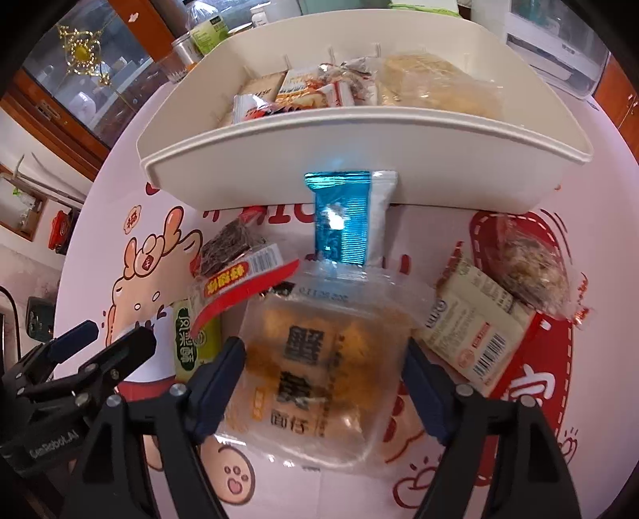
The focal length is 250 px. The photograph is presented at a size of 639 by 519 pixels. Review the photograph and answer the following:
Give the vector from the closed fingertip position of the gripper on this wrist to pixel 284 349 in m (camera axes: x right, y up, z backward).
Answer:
(-0.017, 0.003, 0.024)

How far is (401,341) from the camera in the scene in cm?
10.5

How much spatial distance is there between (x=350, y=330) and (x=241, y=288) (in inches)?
2.31

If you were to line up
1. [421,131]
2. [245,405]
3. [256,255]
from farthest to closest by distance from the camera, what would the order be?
[256,255] → [245,405] → [421,131]

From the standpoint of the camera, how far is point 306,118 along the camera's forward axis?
91mm

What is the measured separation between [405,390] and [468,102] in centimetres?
16.5

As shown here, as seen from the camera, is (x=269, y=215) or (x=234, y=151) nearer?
(x=234, y=151)

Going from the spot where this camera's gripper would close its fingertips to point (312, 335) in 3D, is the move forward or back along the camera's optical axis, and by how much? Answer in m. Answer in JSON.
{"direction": "back", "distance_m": 0.024}

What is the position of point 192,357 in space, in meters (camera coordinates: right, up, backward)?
(-0.088, -0.057, -0.144)

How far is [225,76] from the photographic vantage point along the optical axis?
20.2 cm

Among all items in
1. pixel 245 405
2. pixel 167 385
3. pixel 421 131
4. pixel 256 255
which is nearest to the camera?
pixel 421 131

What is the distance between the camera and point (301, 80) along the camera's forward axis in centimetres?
20.6

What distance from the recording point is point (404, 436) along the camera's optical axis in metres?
0.120

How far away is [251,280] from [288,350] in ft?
0.136

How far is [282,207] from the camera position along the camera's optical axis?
18.1cm

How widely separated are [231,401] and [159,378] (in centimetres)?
10.8

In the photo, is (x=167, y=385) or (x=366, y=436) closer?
(x=366, y=436)

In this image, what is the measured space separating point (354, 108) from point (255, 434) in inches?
6.35

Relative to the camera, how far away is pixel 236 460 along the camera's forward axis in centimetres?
13.4

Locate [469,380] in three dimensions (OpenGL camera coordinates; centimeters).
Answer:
(8.6, -6.1, -11.3)

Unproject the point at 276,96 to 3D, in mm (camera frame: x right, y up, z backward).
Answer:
(-48, 192, -209)

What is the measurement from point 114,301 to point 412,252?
0.302m

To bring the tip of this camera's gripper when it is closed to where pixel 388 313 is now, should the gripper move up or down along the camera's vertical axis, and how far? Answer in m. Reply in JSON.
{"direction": "up", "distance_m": 0.018}

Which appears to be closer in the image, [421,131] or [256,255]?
[421,131]

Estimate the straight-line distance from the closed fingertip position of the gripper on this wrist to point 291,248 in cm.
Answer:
7.2

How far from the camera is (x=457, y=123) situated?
77 millimetres

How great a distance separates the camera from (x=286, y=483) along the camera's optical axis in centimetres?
12.4
